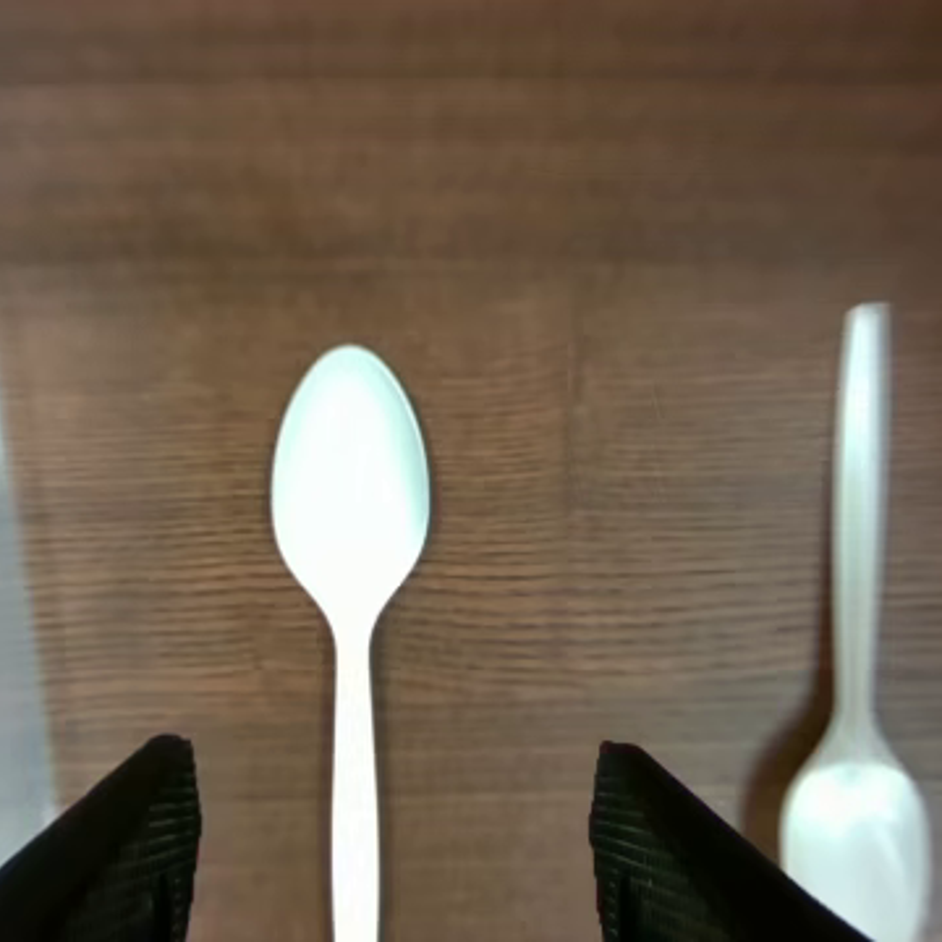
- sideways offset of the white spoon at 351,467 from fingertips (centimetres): 1.0 left
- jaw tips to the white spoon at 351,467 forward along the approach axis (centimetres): 11.0
